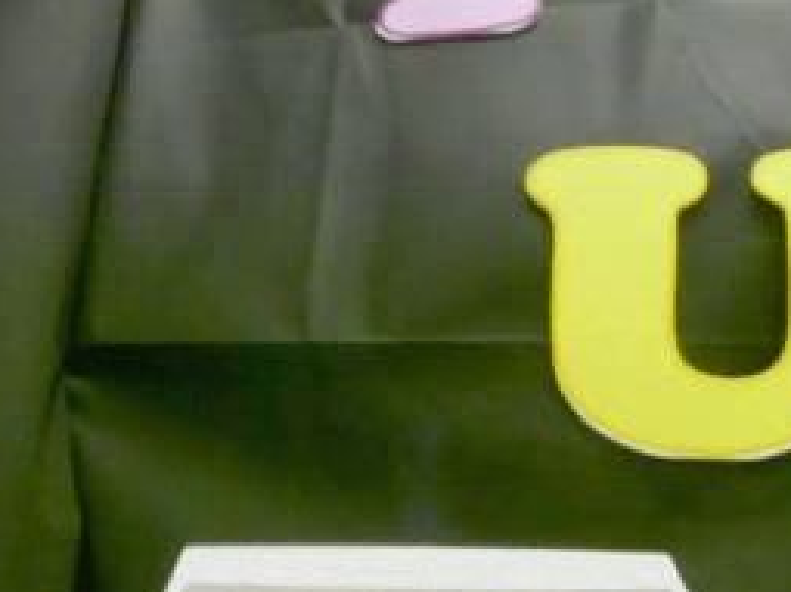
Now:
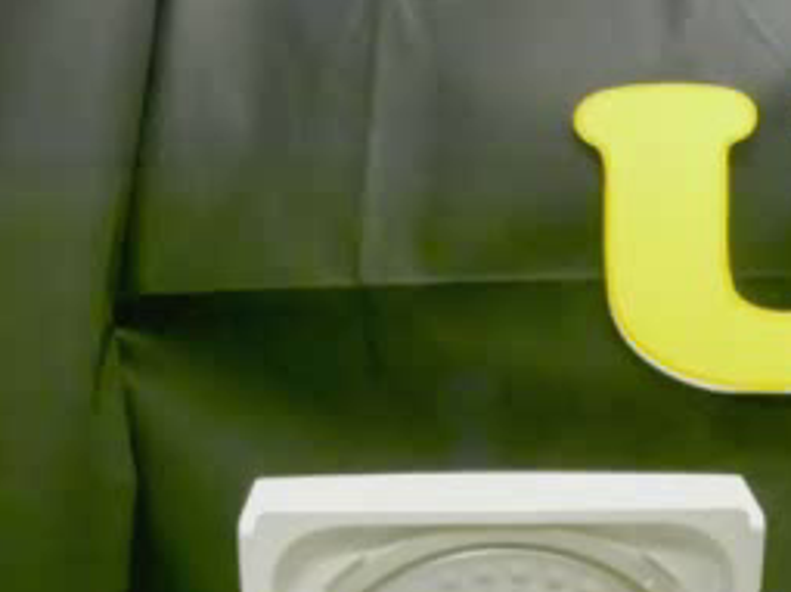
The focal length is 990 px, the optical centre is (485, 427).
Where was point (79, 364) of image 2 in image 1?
[26, 411]
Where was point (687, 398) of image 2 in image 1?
[630, 463]
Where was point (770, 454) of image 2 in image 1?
[712, 520]
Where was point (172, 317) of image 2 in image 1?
[120, 368]
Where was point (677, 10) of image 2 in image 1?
[633, 70]
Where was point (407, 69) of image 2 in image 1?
[362, 124]
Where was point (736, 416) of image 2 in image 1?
[679, 482]
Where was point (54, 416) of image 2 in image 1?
[1, 460]
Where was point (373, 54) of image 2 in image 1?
[329, 107]
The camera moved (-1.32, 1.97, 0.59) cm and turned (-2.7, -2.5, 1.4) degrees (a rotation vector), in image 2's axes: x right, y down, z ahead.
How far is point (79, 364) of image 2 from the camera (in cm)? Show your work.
Match in image 1: (26, 411)
Lens distortion: too large to triangulate
Depth ≈ 101.5 cm
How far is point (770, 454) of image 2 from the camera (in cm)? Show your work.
Match in image 1: (712, 520)
Lens distortion: too large to triangulate
Depth ≈ 92.0 cm
